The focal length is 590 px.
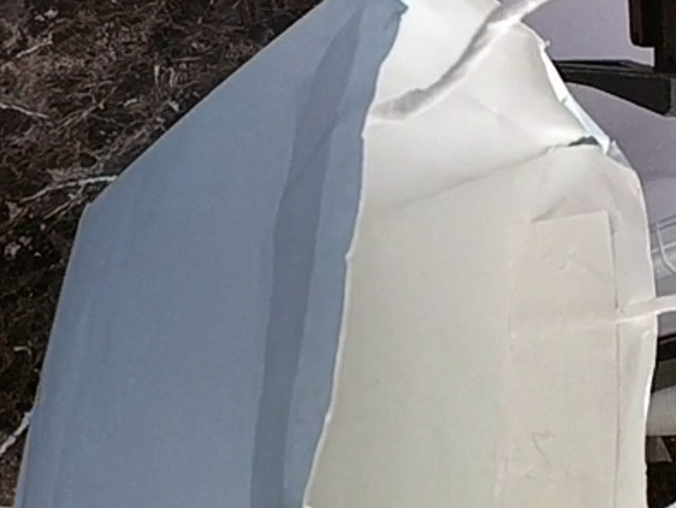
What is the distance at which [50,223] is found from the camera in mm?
462

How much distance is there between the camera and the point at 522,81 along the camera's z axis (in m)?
0.19

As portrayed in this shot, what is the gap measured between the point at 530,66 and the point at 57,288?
40.8cm

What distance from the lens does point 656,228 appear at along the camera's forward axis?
56.5cm

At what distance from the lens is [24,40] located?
491mm

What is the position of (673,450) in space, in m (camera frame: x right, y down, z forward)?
(0.631, 0.360, 0.942)

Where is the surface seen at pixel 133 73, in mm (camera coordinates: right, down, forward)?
(-204, -183, 551)

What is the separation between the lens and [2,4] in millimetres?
485

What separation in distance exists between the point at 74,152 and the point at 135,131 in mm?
65

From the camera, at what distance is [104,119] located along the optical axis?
0.52 metres

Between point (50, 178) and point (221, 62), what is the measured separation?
0.789 ft

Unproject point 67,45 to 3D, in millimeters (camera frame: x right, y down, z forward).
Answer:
(-264, -208, 517)

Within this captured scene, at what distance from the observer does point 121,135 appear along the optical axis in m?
0.52

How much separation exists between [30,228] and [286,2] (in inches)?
17.43

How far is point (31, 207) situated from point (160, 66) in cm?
21.0

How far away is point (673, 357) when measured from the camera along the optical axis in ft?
2.77

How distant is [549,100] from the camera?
7.82 inches
